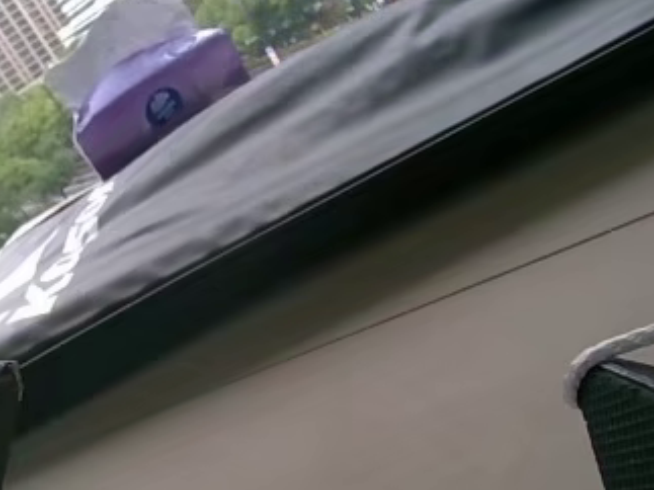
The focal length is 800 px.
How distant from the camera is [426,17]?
0.419m

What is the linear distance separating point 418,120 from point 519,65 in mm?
47

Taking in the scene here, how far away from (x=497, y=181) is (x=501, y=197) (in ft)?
0.048

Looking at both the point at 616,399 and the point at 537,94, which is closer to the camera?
the point at 616,399

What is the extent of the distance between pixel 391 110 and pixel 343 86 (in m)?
0.041

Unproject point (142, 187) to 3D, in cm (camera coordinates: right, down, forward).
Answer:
(-9.9, -3.1, 42.7)

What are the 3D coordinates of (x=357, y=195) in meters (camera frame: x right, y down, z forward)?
(0.012, -0.019, 0.334)

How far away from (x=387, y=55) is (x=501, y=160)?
0.087 meters

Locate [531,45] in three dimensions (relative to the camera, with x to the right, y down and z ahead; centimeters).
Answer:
(8.6, -8.5, 36.7)

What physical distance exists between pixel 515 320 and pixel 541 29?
170 mm

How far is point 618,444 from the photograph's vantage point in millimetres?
97

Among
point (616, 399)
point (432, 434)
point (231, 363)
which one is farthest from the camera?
point (231, 363)

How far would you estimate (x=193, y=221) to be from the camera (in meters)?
0.367

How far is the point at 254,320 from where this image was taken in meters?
0.345

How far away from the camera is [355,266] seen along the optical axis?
0.342 m

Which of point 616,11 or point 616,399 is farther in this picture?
point 616,11

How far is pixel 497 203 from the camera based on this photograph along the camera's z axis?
12.93 inches

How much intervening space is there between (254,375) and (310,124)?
5.38 inches

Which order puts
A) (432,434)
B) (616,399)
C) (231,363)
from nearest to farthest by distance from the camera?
(616,399) < (432,434) < (231,363)

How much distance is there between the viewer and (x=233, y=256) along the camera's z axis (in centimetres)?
33.6

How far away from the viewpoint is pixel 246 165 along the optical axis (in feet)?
1.284

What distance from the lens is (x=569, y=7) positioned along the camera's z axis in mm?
379
